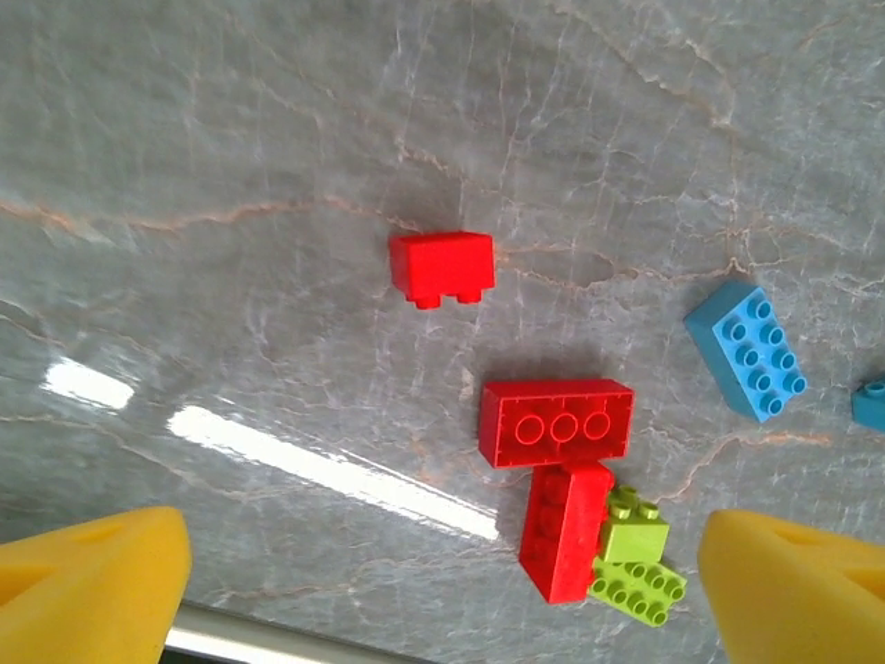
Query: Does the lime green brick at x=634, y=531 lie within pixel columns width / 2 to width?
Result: Yes
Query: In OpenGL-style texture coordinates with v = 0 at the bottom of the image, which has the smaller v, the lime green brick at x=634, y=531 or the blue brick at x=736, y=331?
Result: The lime green brick
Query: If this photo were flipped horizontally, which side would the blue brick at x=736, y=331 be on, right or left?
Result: Left
